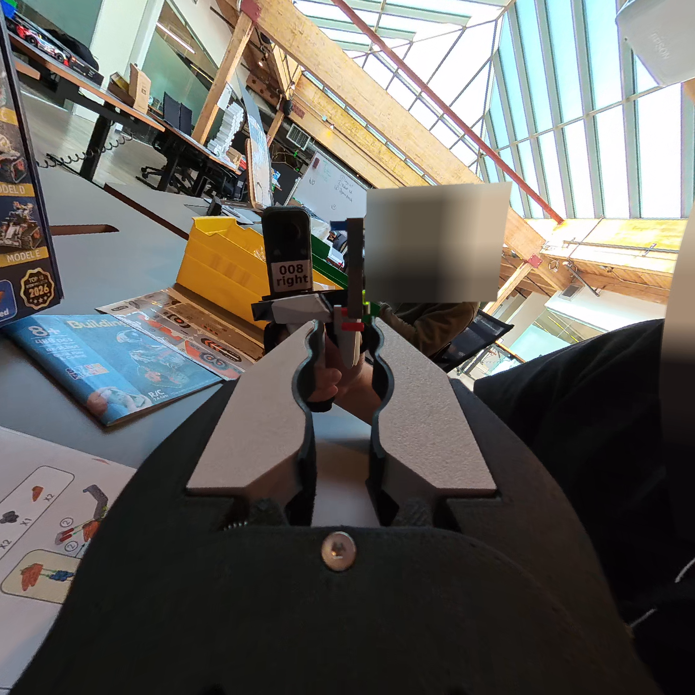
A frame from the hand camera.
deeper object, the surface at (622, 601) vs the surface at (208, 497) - the surface at (622, 601)
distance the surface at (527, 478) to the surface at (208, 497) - 7 cm
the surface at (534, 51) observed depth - 463 cm
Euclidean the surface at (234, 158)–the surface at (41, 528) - 605 cm
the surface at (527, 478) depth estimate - 7 cm
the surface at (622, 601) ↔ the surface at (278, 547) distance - 35 cm
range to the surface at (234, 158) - 492 cm
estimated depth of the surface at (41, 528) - 15 cm
